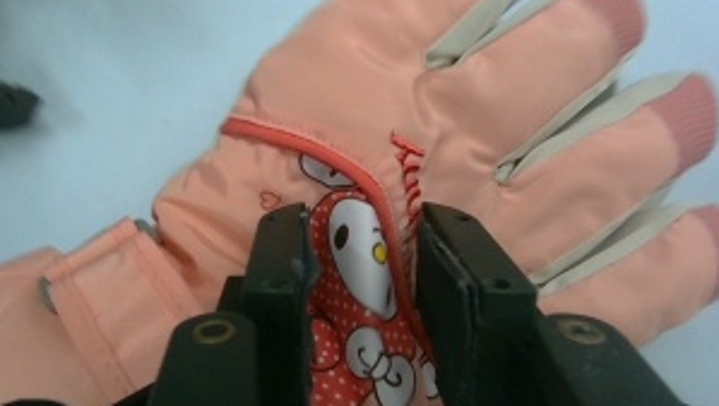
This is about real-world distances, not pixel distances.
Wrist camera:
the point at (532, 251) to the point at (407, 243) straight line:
3.7 centimetres
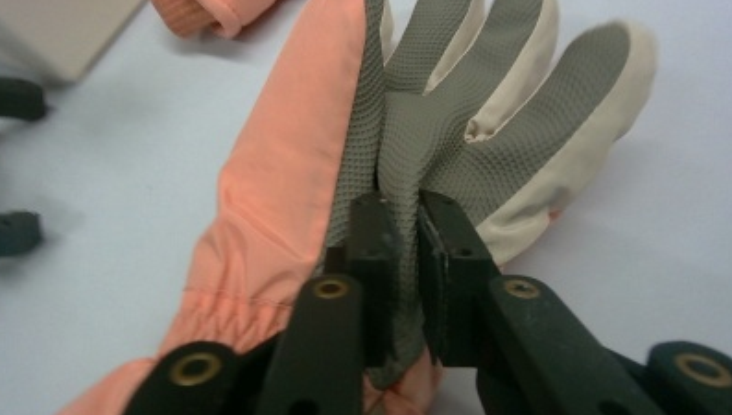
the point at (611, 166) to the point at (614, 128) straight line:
5.7 centimetres
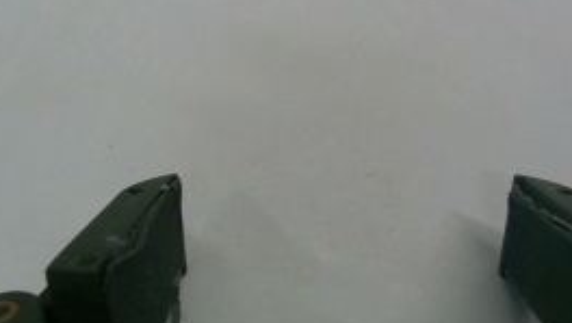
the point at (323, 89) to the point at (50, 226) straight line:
8.2 centimetres
